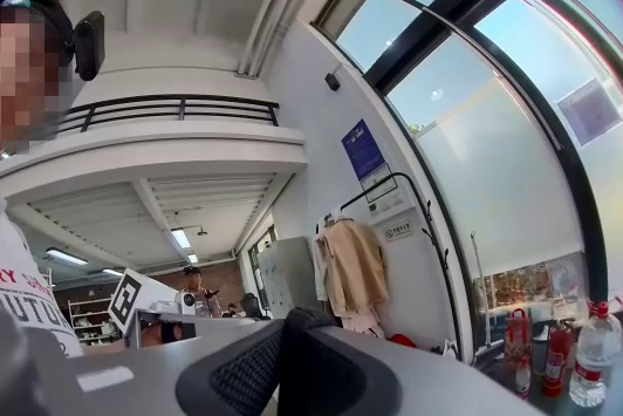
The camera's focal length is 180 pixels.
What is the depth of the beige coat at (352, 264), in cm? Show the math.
Physical size ≈ 72.5 cm
Endpoints: (344, 221), (361, 310)
Size in the image = √((361 - 344)² + (310 - 221)²) = 91 px
Distance from the camera = focal length × physical size / size in the image = 180 × 72.5 / 91 = 143.4 cm
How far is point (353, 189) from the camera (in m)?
1.603
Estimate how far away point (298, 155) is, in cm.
214.5
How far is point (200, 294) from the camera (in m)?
1.871
